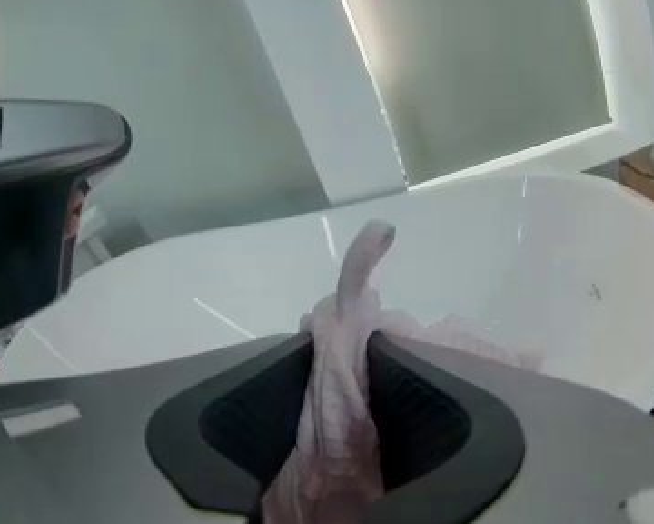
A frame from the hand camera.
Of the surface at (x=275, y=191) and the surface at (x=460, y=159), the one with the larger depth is the surface at (x=275, y=191).
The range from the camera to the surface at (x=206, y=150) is 31.3 inches.
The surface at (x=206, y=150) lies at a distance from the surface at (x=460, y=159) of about 31.9 inches.
